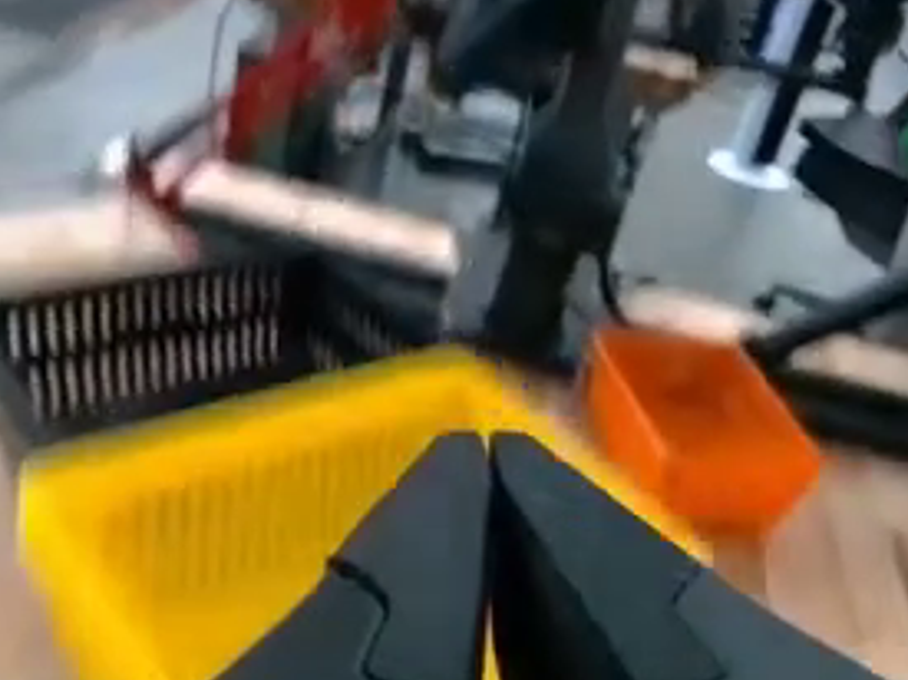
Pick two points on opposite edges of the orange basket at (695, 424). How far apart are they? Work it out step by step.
True size: about 17.9 cm
Opposite edges: (600, 330), (785, 514)
Size in pixels = sqrt((785 - 600)^2 + (514 - 330)^2) = 261 px
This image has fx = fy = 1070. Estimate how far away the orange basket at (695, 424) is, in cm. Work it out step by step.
Depth = focal length * true size / size in pixels = 1070 * 17.9 / 261 = 73.4 cm
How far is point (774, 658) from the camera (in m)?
0.061
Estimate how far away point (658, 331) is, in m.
0.789
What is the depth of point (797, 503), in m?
0.670
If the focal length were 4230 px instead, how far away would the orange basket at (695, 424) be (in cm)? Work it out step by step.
Depth = focal length * true size / size in pixels = 4230 * 17.9 / 261 = 290.1 cm
